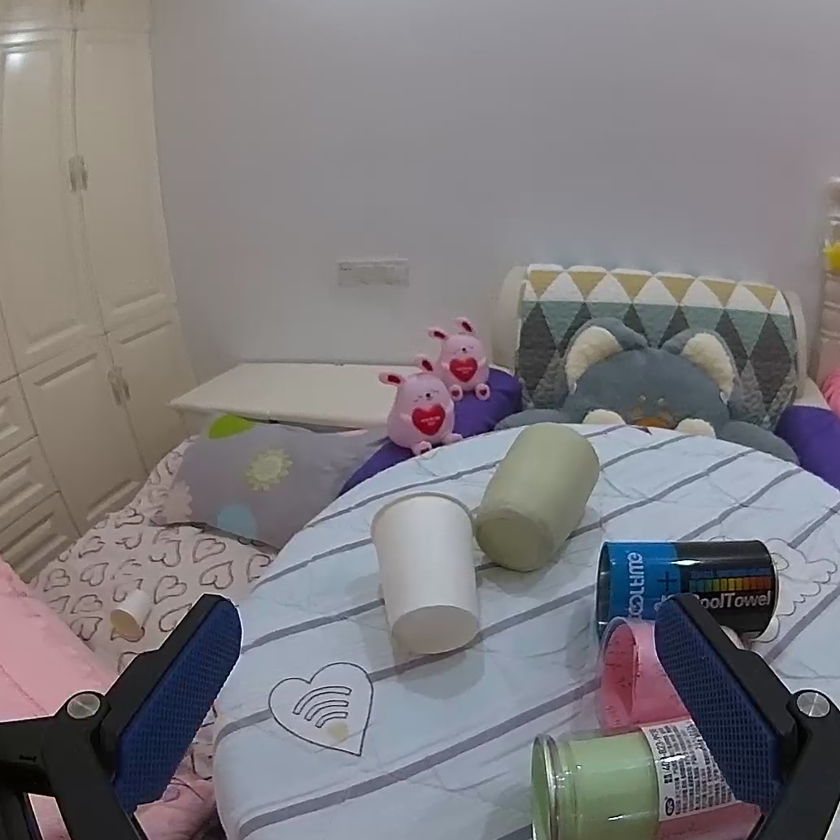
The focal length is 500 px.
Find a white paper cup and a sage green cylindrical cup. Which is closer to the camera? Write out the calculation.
White paper cup: at (428, 574), depth ≈ 28.9 cm
Sage green cylindrical cup: at (536, 498), depth ≈ 34.3 cm
Depths: 28.9 < 34.3
Closer to the camera: white paper cup
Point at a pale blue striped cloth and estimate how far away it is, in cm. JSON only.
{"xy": [455, 795], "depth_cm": 20.7}
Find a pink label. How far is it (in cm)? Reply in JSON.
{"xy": [698, 833], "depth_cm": 13.9}
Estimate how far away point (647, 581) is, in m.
0.26
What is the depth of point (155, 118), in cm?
143.0
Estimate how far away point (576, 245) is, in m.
1.18
